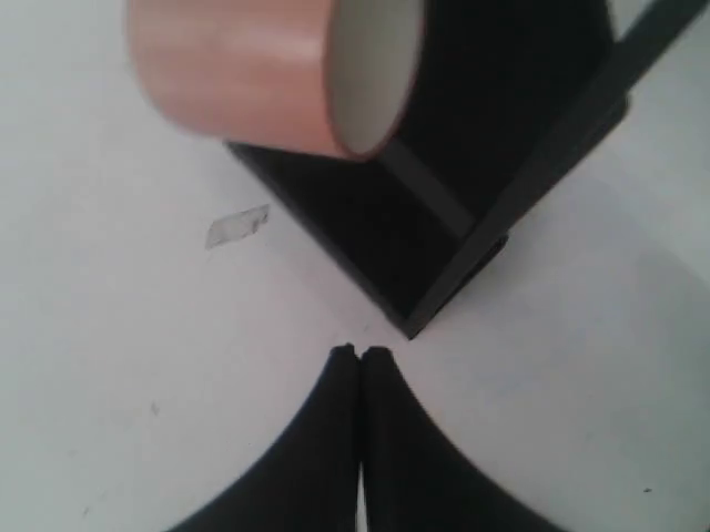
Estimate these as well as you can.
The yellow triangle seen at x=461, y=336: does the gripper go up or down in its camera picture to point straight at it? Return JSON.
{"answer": null}

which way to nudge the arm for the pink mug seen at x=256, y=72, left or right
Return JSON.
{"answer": "left"}

